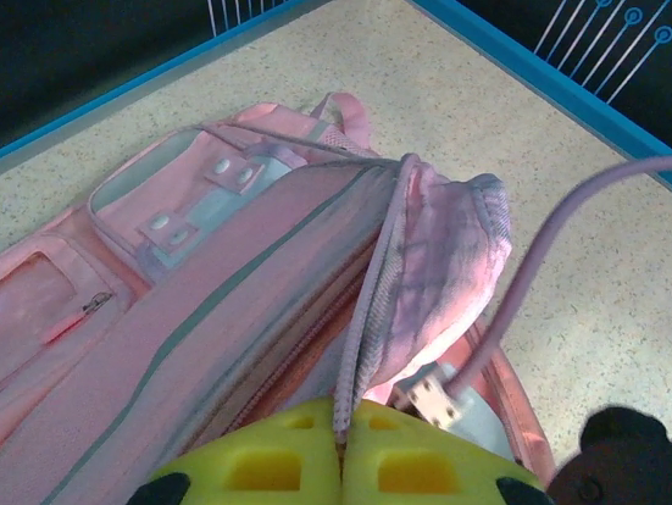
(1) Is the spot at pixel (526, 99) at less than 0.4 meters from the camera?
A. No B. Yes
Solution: A. No
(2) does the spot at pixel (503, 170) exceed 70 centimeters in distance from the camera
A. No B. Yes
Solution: A. No
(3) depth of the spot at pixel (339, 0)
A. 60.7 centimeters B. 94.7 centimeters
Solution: A. 60.7 centimeters
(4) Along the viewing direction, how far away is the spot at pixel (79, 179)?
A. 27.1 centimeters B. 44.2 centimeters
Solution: B. 44.2 centimeters
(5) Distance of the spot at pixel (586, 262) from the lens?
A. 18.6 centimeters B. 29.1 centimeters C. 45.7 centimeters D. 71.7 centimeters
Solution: C. 45.7 centimeters
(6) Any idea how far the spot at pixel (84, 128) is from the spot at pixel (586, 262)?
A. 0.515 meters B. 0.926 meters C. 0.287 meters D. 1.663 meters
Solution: A. 0.515 meters
